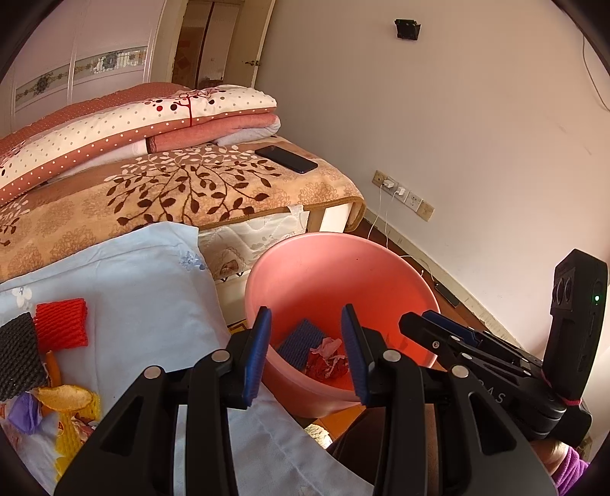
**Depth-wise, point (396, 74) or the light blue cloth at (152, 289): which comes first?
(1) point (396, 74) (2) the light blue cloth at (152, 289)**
2

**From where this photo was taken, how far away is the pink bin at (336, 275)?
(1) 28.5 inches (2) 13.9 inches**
2

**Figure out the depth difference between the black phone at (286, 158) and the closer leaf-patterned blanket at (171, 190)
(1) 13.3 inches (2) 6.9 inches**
2

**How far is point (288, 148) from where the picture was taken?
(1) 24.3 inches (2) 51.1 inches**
1

